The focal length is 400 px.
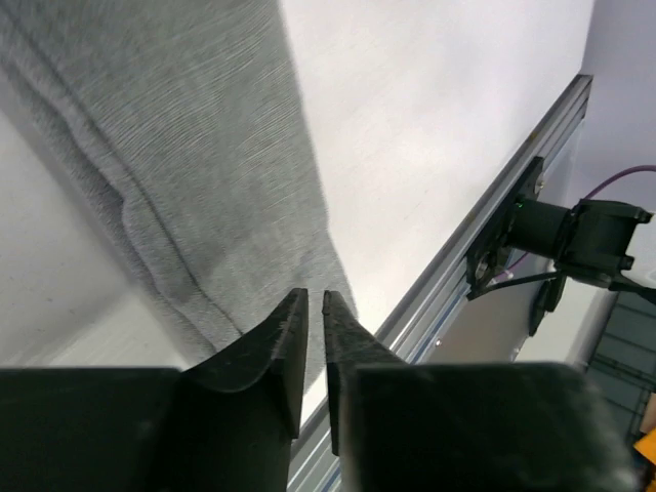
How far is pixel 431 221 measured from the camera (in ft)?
1.104

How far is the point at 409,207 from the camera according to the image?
0.299m

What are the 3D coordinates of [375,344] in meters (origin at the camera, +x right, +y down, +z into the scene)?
(0.010, 0.022, 0.093)

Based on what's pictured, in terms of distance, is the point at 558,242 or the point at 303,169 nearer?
the point at 303,169

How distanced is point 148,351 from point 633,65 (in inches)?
27.82

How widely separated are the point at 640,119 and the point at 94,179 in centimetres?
74.3

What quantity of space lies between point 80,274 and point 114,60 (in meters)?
0.070

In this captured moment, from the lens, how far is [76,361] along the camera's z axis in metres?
0.142

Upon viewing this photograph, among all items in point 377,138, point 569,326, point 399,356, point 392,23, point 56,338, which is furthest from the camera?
point 569,326

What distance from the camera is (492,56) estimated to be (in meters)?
0.324

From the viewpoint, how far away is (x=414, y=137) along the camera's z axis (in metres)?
0.272

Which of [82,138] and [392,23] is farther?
[392,23]

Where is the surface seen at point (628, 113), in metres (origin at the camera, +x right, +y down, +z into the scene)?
(0.454, -0.211, 0.604)

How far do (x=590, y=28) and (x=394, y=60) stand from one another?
509mm

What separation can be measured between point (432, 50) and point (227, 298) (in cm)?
20.1

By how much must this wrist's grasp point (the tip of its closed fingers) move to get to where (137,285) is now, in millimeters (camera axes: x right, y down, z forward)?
(-67, -3, 2)

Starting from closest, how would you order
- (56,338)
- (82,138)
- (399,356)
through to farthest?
1. (399,356)
2. (82,138)
3. (56,338)

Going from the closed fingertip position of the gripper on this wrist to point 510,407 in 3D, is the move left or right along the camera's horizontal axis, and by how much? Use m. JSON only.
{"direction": "right", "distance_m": 0.020}

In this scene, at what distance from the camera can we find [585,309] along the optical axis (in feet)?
7.608

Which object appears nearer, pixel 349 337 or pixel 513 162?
pixel 349 337

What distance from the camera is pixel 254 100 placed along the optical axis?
148 mm

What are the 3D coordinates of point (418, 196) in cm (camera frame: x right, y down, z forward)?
(6.7, -4.2, 30.5)

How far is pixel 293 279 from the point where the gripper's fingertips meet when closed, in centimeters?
5.5

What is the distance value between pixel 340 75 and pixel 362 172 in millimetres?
59

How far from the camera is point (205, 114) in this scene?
13.3 cm

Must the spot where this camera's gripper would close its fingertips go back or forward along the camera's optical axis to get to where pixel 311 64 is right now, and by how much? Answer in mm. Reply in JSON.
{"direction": "forward", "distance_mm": 31}

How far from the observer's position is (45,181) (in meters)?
0.117
